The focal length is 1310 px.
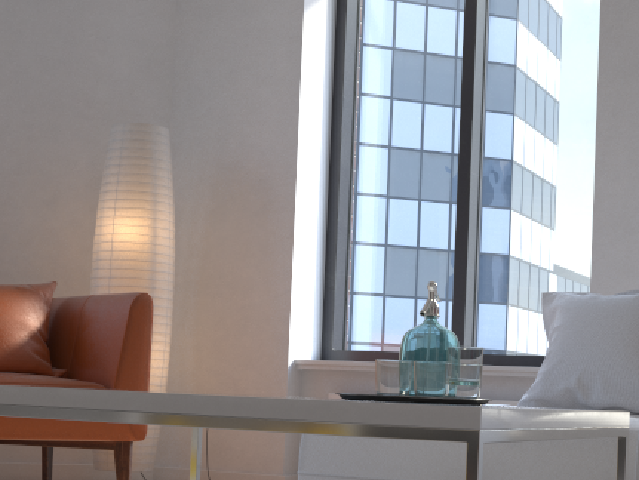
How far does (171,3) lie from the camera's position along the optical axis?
612 cm

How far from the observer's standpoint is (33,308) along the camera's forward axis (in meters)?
4.93

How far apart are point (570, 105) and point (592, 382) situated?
7.05ft

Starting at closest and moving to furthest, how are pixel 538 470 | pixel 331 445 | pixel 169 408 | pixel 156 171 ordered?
pixel 169 408
pixel 538 470
pixel 331 445
pixel 156 171

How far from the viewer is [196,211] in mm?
5953

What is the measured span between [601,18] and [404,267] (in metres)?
1.43

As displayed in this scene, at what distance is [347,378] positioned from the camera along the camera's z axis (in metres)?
5.71

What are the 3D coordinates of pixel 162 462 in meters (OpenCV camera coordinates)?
(-0.71, 1.01, 5.87)

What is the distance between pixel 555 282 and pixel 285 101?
1.42m

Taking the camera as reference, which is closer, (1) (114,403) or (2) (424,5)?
(1) (114,403)

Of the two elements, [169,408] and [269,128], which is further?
[269,128]

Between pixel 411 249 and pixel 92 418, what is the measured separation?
394 centimetres

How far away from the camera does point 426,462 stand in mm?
3433

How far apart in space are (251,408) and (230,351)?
3774 mm

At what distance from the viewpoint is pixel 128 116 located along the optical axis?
5999 millimetres

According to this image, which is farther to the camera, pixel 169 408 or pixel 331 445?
pixel 331 445

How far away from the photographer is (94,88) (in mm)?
5959

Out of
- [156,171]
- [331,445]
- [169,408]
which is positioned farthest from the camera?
[156,171]

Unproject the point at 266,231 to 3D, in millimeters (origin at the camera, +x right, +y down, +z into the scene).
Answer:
(-235, -34, 5796)

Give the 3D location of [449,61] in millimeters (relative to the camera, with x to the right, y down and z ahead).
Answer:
(590, -804, 6043)

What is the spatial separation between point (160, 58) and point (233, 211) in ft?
2.64

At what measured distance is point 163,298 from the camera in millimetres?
5460

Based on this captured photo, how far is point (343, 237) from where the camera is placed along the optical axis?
6093 mm
